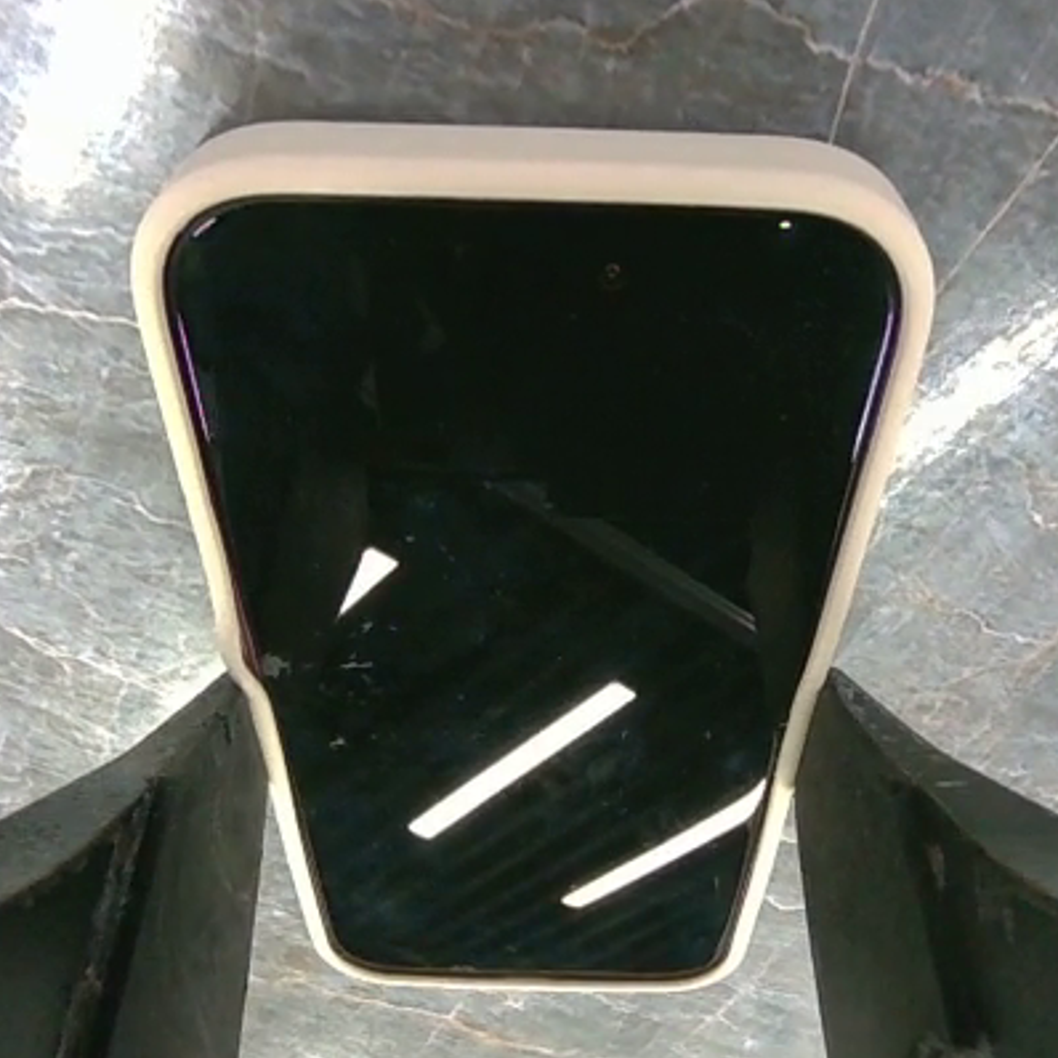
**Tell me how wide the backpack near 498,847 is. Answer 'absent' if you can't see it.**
absent

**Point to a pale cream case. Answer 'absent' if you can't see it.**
525,567

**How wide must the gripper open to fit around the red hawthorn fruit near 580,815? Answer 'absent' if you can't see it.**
absent

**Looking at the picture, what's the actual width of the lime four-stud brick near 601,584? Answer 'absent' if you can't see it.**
absent

